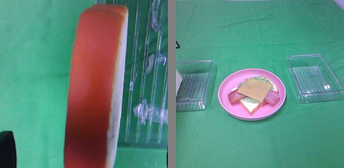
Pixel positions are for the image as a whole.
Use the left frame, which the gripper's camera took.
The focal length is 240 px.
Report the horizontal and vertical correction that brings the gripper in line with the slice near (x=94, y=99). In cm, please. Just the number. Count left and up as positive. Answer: [-0.2, 2.9]
